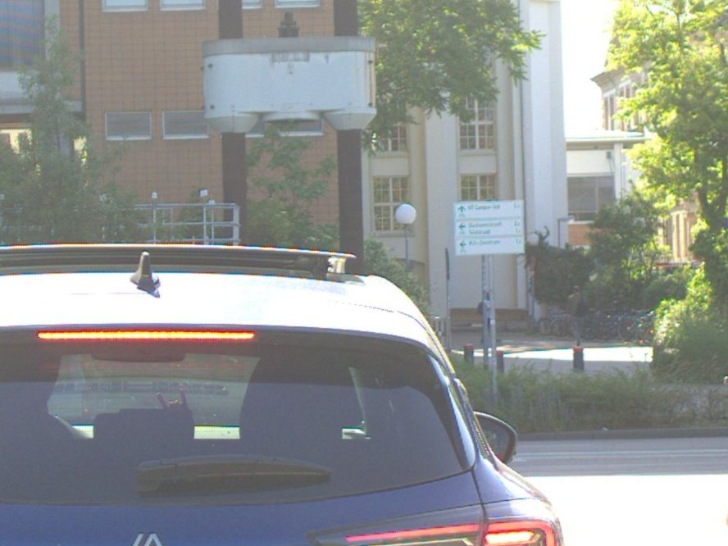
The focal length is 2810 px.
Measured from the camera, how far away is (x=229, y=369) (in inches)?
205

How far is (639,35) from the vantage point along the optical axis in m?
80.2

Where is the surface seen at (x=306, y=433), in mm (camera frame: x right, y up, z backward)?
(-105, -289, -5109)

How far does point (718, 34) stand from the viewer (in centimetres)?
7952

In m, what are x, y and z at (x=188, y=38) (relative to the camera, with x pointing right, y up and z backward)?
(-4.95, 6.61, -79.47)

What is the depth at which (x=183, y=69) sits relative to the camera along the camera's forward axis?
7948cm

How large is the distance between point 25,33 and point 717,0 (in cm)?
1948

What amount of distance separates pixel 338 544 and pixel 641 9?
7545 centimetres

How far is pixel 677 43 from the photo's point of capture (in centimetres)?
7948

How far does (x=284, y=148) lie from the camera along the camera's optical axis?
67315 mm

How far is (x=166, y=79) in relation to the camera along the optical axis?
79.4 meters

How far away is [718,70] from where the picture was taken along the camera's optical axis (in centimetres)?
7641

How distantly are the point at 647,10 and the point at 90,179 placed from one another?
135 feet

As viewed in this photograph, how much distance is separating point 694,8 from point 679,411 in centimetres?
4081

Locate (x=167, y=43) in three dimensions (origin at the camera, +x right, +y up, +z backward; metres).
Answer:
(-5.56, 6.46, -79.42)

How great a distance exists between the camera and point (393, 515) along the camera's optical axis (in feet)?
16.3
